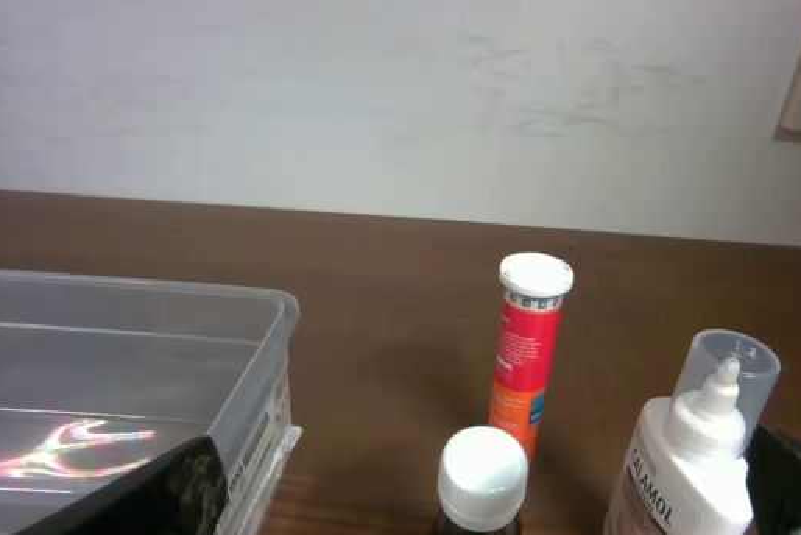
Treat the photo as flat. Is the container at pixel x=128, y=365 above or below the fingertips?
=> above
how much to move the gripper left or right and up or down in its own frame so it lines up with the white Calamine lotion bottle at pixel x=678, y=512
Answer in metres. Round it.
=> 0.08 metres right / 0.09 metres down
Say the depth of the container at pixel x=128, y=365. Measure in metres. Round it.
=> 0.29 metres
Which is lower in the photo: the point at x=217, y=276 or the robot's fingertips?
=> the robot's fingertips
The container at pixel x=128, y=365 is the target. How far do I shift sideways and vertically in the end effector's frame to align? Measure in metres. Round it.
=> 0.20 metres left / 0.10 metres down
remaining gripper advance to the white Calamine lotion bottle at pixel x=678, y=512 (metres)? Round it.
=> 0.06 metres
